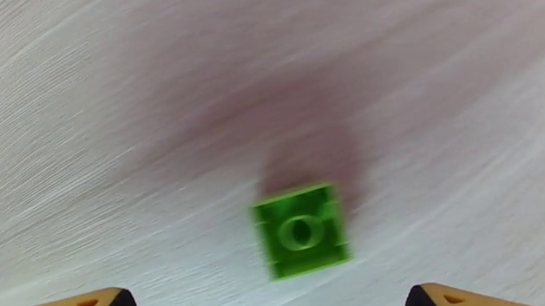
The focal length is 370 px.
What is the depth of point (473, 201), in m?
0.146
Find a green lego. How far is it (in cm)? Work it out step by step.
Pixel: (298, 224)
Edges: (264, 241), (341, 220)
Size in pixels = √((341 − 264)² + (241 − 220)²) = 80 px
Physical size ≈ 3.0 cm
Distance from the camera = focal length × physical size / size in pixels = 370 × 3.0 / 80 = 13.9 cm
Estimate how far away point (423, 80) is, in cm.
15.0
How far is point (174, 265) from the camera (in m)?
0.156
